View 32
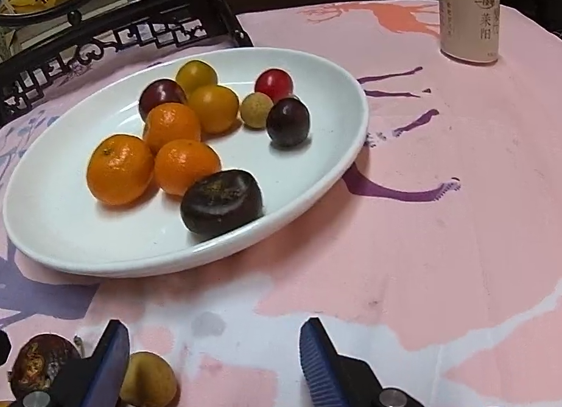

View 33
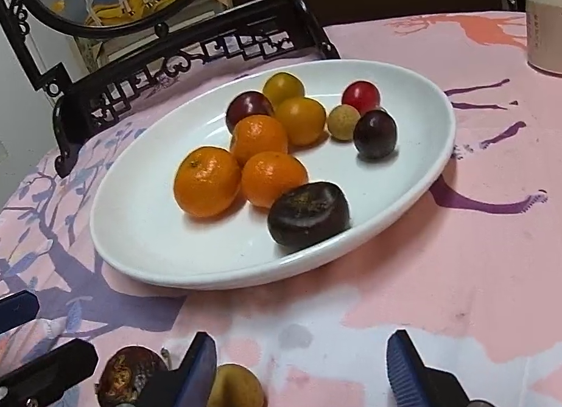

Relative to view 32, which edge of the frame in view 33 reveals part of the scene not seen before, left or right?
left

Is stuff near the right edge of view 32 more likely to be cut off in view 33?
yes

